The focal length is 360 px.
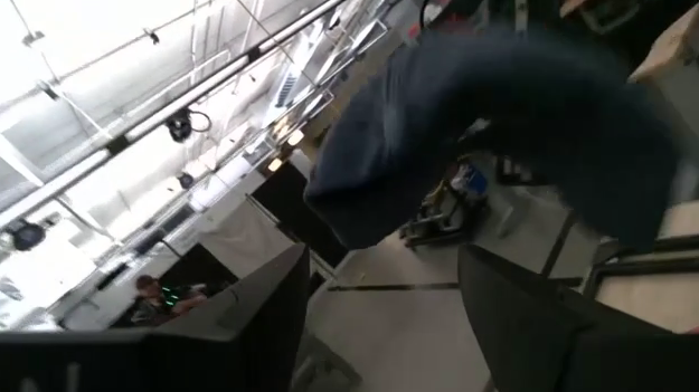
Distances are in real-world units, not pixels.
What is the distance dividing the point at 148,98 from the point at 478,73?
3932mm

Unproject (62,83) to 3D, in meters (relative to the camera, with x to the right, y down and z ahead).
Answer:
(-2.069, -0.812, 2.600)

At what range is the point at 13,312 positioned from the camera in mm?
3148

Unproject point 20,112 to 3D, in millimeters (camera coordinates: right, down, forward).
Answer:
(-2243, -572, 2467)

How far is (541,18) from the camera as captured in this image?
0.311 metres

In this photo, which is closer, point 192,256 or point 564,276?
point 564,276

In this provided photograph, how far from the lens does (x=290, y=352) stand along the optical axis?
8.5 cm

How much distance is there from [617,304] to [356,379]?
95.23 inches

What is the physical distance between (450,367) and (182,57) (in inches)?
136.62

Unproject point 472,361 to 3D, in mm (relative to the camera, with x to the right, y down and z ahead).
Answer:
(707, 953, 2055)

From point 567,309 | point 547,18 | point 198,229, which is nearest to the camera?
point 567,309

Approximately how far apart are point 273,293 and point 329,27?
5.442 m

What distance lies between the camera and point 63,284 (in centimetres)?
336.3

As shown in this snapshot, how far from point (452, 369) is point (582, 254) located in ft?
3.354

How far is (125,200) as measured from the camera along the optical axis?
12.965 feet

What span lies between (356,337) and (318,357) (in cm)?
65.1

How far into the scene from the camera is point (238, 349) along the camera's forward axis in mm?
56

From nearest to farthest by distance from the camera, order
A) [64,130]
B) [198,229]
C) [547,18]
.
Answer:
[547,18] < [64,130] < [198,229]

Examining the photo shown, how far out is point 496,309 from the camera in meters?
0.083

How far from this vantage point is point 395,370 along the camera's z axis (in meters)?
2.524

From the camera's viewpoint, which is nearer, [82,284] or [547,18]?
[547,18]

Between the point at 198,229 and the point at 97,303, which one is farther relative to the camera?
the point at 198,229

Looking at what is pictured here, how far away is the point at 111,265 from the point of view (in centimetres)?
360.4
